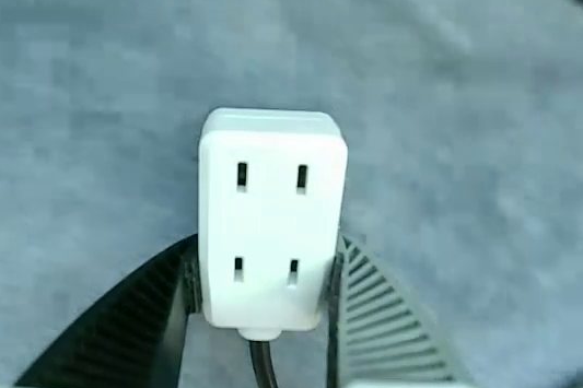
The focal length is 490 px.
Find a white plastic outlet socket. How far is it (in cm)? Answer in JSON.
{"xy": [271, 175], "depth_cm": 10.6}
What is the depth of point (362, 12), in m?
0.114
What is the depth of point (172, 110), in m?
0.125
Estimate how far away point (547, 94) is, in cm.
11.9
